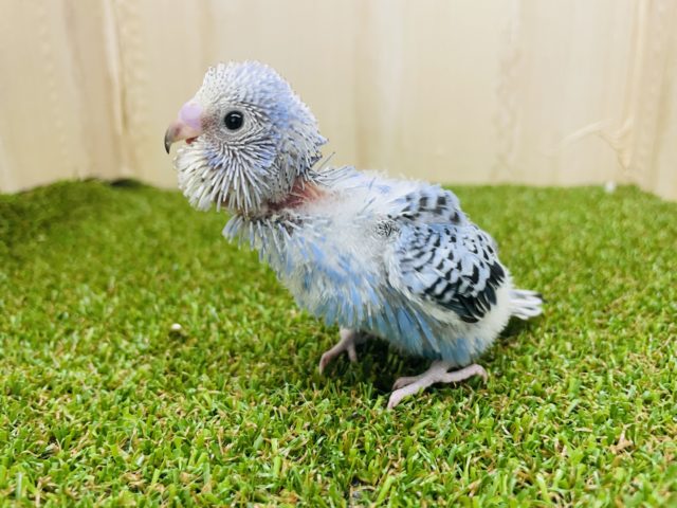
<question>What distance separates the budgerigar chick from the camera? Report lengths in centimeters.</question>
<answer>18.4</answer>
